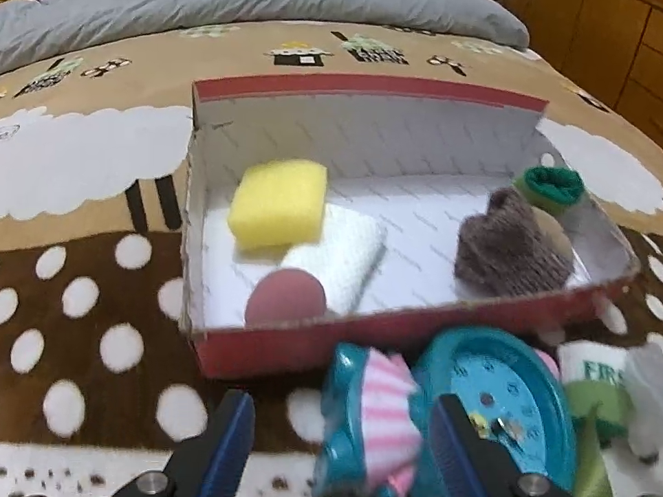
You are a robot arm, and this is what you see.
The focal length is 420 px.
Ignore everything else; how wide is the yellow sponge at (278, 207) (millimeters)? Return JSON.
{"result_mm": 59}

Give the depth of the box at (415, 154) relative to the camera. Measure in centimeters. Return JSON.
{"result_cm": 32}

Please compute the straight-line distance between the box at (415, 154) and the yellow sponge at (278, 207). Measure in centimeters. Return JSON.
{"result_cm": 14}

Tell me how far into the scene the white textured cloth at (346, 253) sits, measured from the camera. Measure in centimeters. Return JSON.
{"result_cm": 25}

